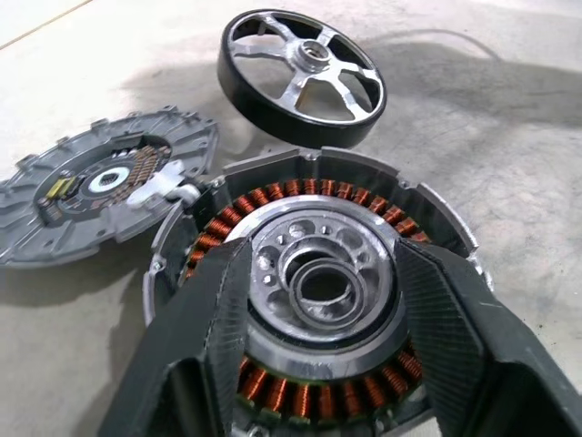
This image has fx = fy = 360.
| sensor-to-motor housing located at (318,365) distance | 4 in. |
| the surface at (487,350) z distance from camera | 2 in. |
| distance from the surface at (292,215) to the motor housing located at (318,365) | 2 in. |
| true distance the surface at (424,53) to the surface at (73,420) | 10 in. |
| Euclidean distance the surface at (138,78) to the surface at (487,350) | 8 in. |
